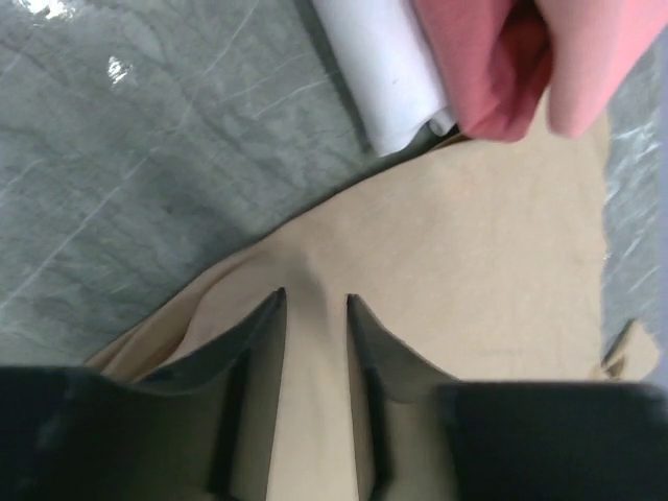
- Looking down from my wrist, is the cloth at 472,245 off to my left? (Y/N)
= N
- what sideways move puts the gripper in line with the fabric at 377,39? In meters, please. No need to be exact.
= right: 0.02
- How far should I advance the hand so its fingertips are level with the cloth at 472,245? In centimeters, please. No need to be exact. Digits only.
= 9
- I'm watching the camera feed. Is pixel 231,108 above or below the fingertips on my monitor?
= above
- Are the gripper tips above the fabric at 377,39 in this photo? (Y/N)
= N
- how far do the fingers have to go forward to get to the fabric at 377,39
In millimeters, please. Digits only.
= 71
